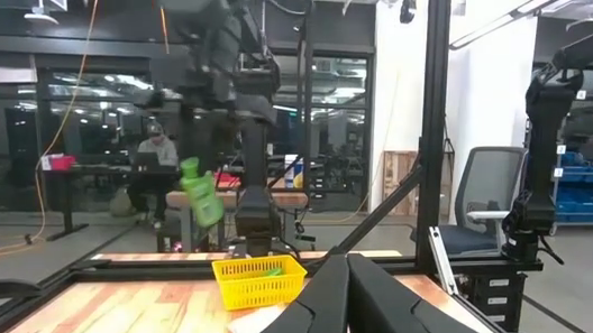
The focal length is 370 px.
Compared with the jaws, the small green bottle is off to the left.
The photo places the small green bottle at a depth of 47 centimeters.
